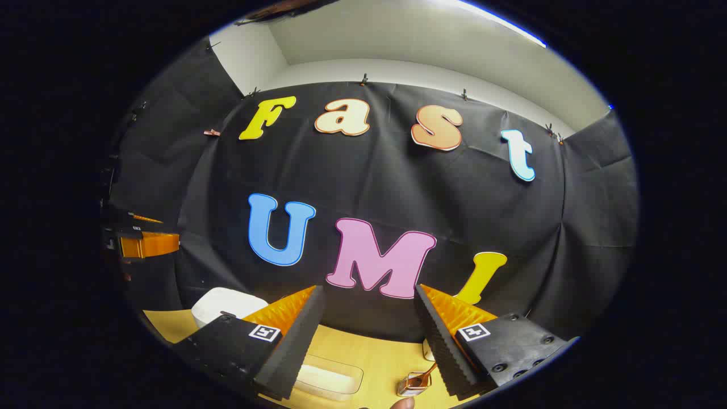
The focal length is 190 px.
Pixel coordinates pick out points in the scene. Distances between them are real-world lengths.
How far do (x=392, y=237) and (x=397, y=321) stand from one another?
1.414ft

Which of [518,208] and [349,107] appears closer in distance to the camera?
[518,208]

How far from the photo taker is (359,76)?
0.792 m

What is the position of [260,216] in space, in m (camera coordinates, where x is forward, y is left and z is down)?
(0.649, 0.415, 0.032)

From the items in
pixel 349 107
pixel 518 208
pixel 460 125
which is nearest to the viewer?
pixel 518 208

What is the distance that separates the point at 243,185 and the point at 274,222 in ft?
0.809

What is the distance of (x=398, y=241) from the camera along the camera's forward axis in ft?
1.988

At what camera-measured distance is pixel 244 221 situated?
0.653 meters

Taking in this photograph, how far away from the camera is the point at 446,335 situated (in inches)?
2.56

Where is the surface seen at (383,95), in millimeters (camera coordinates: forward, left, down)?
(727, -97, -641)

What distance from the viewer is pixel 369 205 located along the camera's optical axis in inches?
24.69

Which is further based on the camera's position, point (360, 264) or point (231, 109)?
point (231, 109)

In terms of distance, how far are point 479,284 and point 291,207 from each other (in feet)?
2.692

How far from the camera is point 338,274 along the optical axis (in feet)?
2.071

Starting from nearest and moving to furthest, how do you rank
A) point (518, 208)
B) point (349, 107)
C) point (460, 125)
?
point (518, 208) → point (460, 125) → point (349, 107)

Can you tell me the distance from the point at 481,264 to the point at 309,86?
1261 millimetres

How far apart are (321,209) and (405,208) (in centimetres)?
29.6

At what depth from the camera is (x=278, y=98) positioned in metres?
0.719

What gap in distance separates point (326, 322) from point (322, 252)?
16.63 inches

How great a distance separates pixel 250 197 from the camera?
65.2 cm

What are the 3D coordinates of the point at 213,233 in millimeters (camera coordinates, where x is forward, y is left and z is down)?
(649, 728, 132)

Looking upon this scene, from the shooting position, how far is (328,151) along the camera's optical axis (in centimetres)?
66.3
